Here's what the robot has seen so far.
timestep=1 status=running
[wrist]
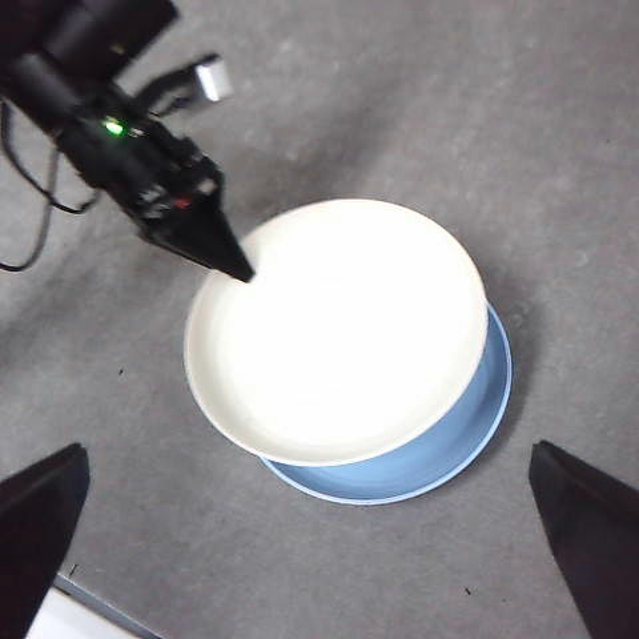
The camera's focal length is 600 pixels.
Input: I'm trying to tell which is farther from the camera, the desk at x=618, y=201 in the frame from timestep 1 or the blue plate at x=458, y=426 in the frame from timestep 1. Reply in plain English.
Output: It's the desk.
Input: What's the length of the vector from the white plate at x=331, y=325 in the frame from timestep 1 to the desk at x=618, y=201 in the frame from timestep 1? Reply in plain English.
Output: Roughly 254 millimetres.
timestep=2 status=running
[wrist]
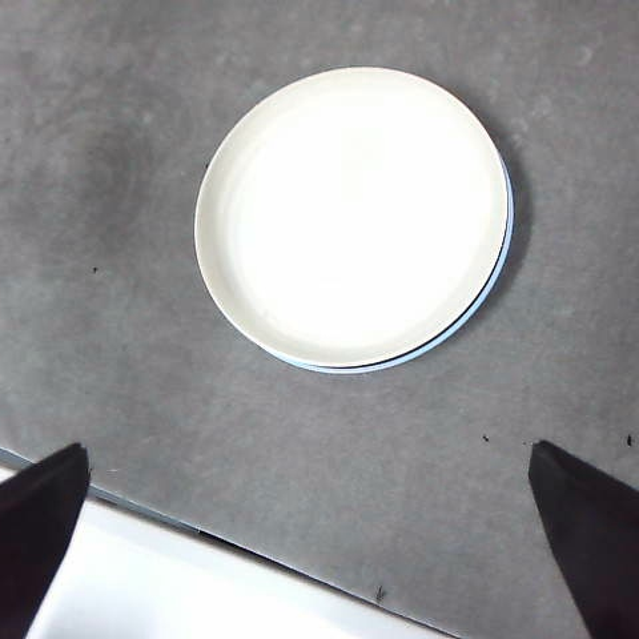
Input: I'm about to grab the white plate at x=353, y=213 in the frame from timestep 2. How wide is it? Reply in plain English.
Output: It's about 205 millimetres across.
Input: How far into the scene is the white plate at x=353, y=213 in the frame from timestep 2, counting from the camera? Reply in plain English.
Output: Looks like 413 millimetres.
